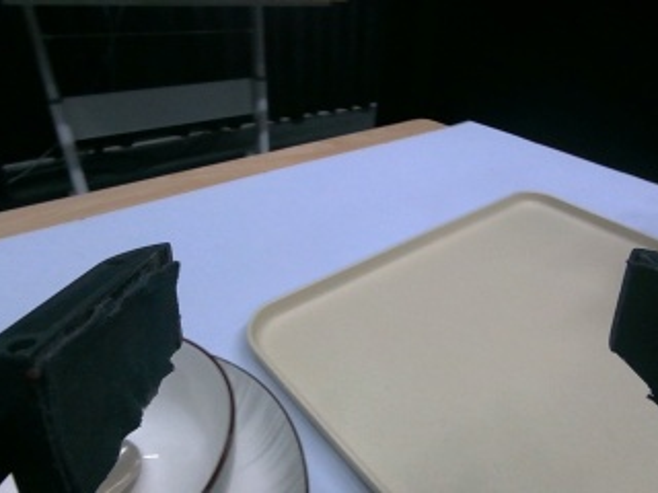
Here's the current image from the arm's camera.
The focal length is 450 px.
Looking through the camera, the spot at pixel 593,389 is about 0.274 metres away.
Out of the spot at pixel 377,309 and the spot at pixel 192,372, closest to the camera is the spot at pixel 192,372.
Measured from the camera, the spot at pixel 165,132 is 2.188 metres away.
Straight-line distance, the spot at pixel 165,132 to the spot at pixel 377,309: 2.112 metres.
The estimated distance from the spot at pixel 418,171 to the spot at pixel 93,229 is 0.368 metres.
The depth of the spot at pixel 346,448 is 0.229 metres.
